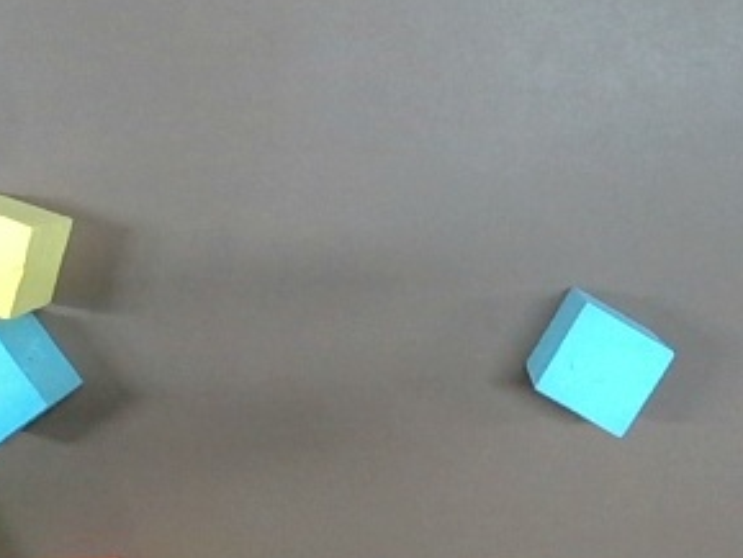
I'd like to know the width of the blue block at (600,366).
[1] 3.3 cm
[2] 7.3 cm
2

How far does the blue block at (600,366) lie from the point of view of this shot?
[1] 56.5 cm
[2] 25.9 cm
1

